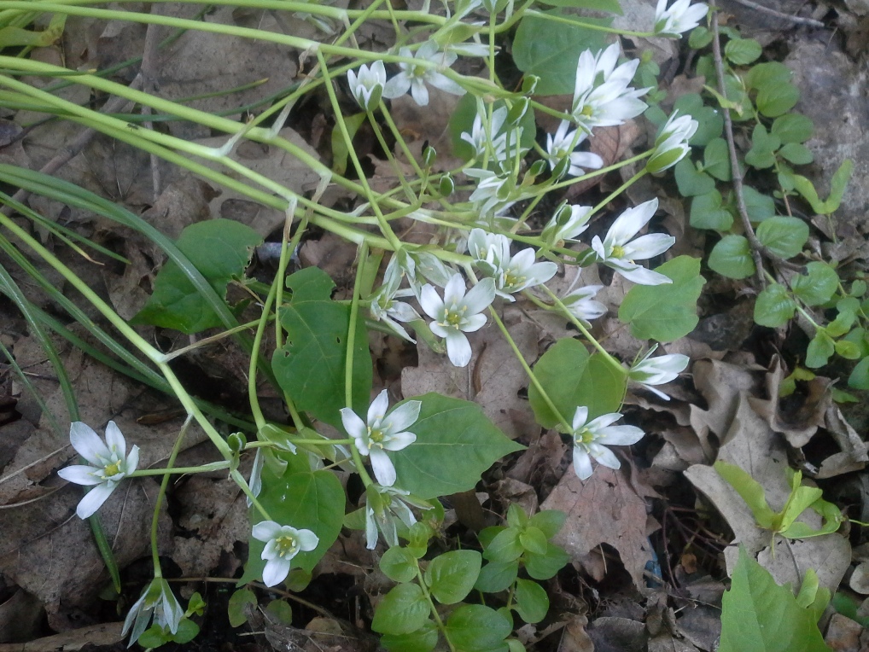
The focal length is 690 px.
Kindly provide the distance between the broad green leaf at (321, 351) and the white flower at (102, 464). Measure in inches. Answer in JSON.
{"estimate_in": 2.8}

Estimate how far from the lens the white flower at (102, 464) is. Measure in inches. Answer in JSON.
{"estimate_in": 7.9}

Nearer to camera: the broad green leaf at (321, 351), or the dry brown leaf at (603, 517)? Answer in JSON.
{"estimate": "broad green leaf"}

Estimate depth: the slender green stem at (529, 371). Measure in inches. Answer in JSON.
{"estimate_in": 8.5}

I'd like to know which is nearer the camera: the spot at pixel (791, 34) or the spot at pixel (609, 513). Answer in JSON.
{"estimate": "spot at pixel (609, 513)"}

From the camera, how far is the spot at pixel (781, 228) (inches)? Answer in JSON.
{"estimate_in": 11.5}

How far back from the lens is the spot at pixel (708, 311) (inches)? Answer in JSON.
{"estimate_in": 12.1}

